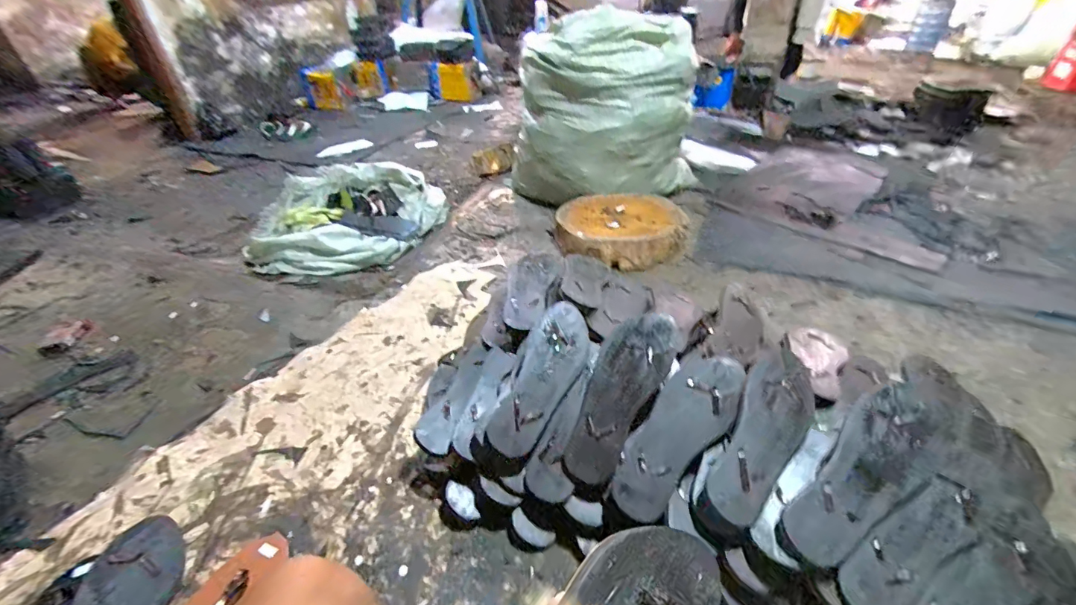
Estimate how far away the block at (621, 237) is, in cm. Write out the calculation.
Endpoints: (554, 232), (688, 232)
Real span ≈ 38.8 cm
Span in pixels = 688 - 554 = 134 px
Focal length ≈ 450 px
Distance = focal length × real span / span in pixels = 450 × 38.8 / 134 = 130.3 cm
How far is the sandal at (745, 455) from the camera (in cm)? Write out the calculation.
Endpoints: (799, 359), (708, 541)
Real span ≈ 26.2 cm
Span in pixels = √((799 - 708)² + (541 - 359)²) = 203 px
Distance = focal length × real span / span in pixels = 450 × 26.2 / 203 = 58.1 cm
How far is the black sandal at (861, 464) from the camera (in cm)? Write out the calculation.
Endpoints: (925, 392), (809, 566)
Real span ≈ 24.9 cm
Span in pixels = √((925 - 809)² + (566 - 392)²) = 209 px
Distance = focal length × real span / span in pixels = 450 × 24.9 / 209 = 53.6 cm
